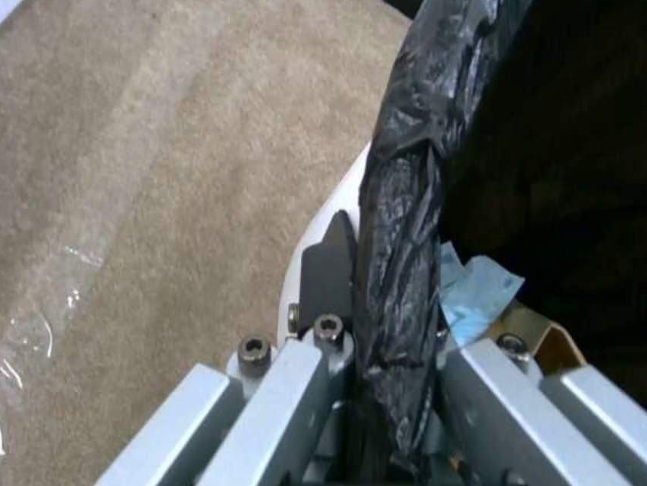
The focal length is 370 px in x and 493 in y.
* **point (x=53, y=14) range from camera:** 0.493 m
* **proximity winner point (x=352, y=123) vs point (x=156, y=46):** point (x=156, y=46)
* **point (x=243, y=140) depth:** 0.532 m
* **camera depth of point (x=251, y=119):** 0.553 m
